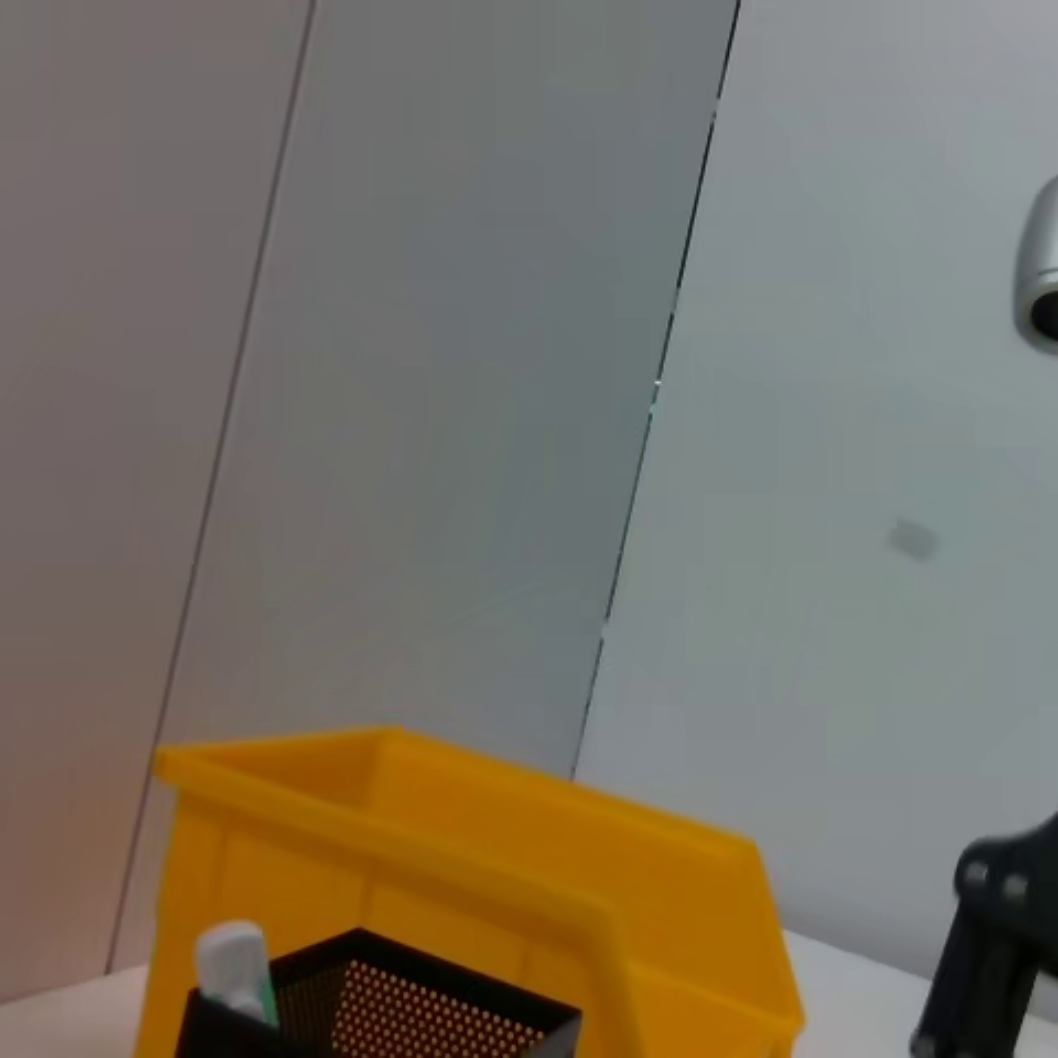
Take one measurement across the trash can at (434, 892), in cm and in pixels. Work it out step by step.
Actual size ≈ 22.6 cm
Endpoints: (159, 892), (770, 892)
Size in pixels = 770 - 159 = 611 px
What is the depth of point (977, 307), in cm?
86.2
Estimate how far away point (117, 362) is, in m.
0.515
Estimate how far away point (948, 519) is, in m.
0.864
